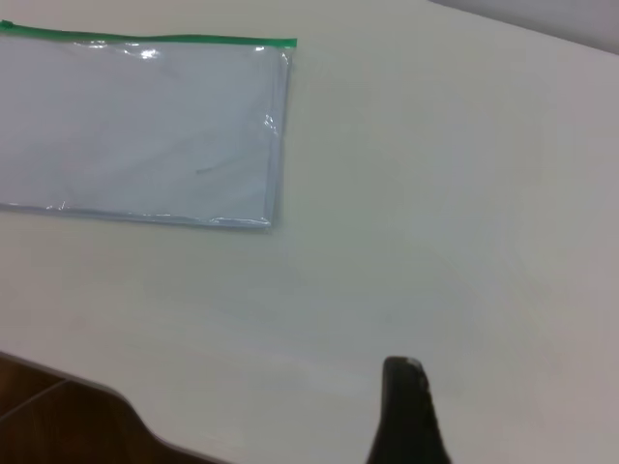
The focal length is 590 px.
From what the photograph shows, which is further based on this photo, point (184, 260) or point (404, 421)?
point (184, 260)

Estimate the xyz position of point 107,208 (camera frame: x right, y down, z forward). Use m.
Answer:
(-0.173, -0.025, 0.520)

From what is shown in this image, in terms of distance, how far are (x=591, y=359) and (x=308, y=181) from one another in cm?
28.3

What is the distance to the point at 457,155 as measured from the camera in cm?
57.9

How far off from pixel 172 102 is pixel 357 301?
27.5cm

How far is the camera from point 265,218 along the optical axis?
0.53 metres

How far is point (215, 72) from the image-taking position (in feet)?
2.01

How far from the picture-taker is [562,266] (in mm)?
524

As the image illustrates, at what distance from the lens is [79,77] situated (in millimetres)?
594

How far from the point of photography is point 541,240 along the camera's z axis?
536mm

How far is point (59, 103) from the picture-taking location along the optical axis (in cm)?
57.6

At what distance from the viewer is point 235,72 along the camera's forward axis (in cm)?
61.6

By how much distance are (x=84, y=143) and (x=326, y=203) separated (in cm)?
23.4

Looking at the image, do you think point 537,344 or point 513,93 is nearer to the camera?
point 537,344

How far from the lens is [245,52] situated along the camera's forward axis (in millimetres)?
631

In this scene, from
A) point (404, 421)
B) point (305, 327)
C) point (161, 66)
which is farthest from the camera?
point (161, 66)

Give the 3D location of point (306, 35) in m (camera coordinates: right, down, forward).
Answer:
(0.002, -0.220, 0.646)

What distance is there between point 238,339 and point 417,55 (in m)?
0.38

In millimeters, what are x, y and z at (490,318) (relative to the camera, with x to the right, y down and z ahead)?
(155, 68, 491)

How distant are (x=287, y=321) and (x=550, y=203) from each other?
0.910 feet

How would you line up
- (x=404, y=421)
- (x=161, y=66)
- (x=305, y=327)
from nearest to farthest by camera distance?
(x=404, y=421) < (x=305, y=327) < (x=161, y=66)

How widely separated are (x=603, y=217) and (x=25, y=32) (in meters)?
0.60

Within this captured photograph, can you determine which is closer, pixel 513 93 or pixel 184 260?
pixel 184 260
